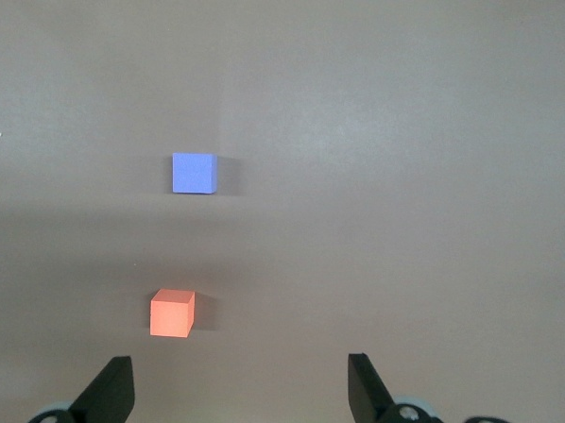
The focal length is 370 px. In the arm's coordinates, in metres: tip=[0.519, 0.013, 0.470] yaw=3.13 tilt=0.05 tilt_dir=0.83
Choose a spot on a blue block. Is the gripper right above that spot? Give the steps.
Blue block: at (194, 170)
Going straight down, the gripper lands at: (265, 220)
Error right in the picture ≈ -0.105 m
Error up in the picture ≈ 0.087 m
Picture right, in the arm's axes = (cos(yaw), sin(yaw)) = (cos(3.13), sin(3.13)) = (-1.000, 0.012)
Picture up, in the arm's axes = (-sin(yaw), cos(yaw)) = (-0.012, -1.000)
Move = error right × picture right + error up × picture up = -0.105 × (-1.000, 0.012) + 0.087 × (-0.012, -1.000) = (0.104, -0.088) m
New position = tip + move = (0.519, 0.013) + (0.104, -0.088) = (0.623, -0.075) m
Distance to move = √(0.104² + (-0.088)²) = 0.136 m
Lined up (within 0.02 m)? 0.136 ≥ 0.02, so no
